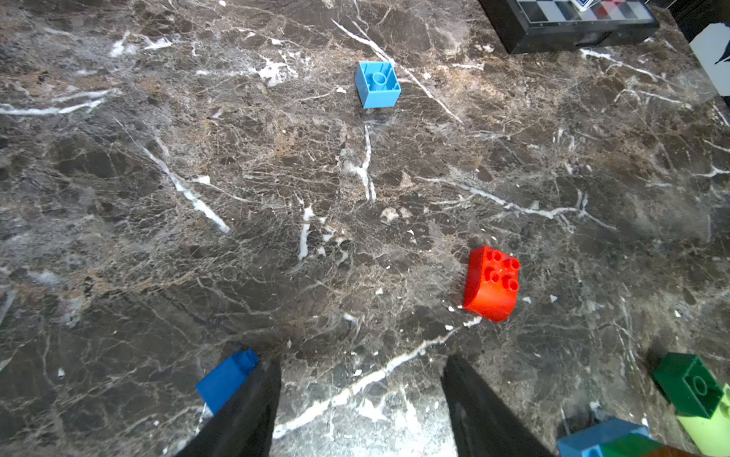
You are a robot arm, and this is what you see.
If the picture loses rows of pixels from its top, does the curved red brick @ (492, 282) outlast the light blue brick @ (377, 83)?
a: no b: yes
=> b
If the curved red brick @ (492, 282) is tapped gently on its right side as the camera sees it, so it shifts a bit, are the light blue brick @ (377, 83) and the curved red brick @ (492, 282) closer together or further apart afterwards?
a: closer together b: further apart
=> a
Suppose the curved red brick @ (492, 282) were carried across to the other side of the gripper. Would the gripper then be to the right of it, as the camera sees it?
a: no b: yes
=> b
